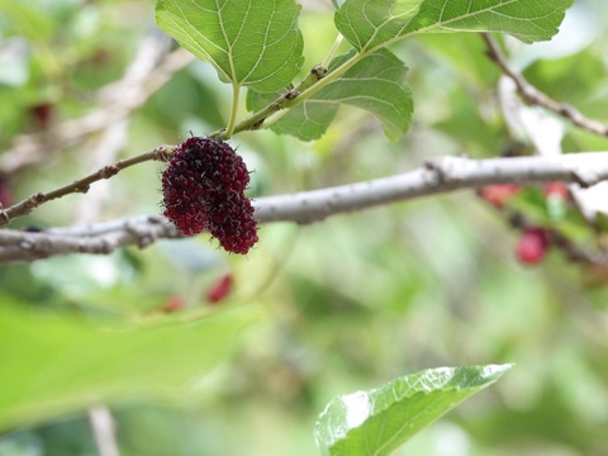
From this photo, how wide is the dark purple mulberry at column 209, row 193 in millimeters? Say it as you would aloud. Eighteen millimetres
